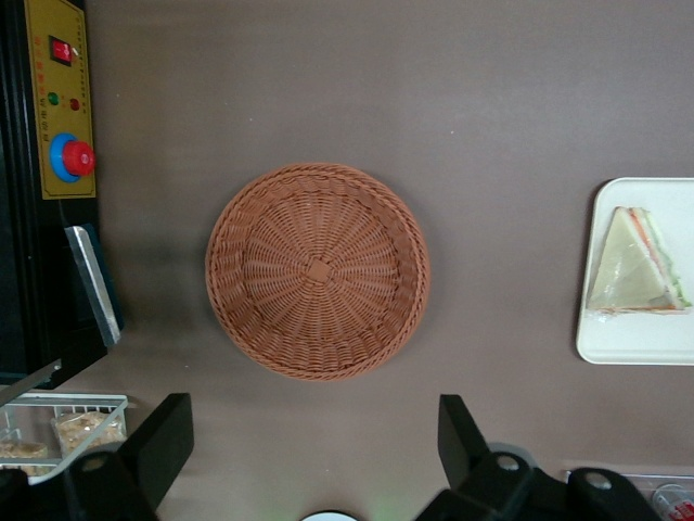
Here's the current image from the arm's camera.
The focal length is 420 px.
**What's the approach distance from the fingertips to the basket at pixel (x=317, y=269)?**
Something like 42.4 centimetres.

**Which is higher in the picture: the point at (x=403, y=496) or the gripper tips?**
The gripper tips are higher in the picture.

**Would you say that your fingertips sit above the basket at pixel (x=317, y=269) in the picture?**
No.

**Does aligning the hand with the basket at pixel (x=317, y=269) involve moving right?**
no

